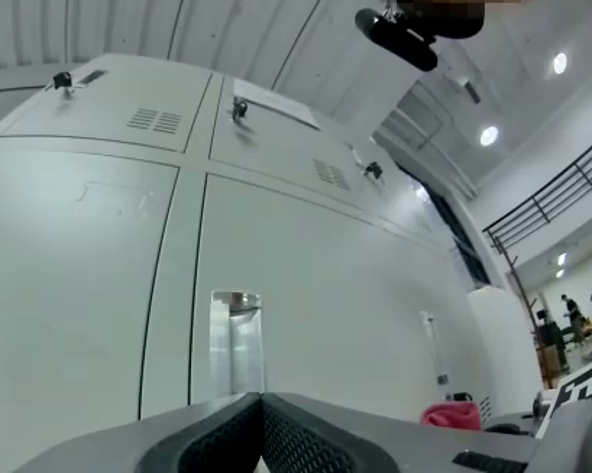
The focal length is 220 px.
Question: what depth is the recessed metal handle @ (235, 339) at
Answer: The depth of the recessed metal handle @ (235, 339) is 14.2 cm.

Question: How far into the scene is the spot at pixel (239, 152), counting from the camera?
Answer: In this image, the depth of the spot at pixel (239, 152) is roughly 29.6 cm.

Question: Depth of the spot at pixel (162, 261) from the viewer?
Answer: In this image, the depth of the spot at pixel (162, 261) is roughly 14.8 cm.

Question: How far back from the lens is the spot at pixel (152, 329)?
Answer: From the lens, the spot at pixel (152, 329) is about 11.5 cm away.

Question: Looking at this photo, what's the depth of the spot at pixel (175, 303)?
Answer: Measured from the camera, the spot at pixel (175, 303) is 13.5 cm away.

Question: Give the depth of the spot at pixel (340, 230) relative to the camera.
Answer: The image puts the spot at pixel (340, 230) at a depth of 30.1 cm.

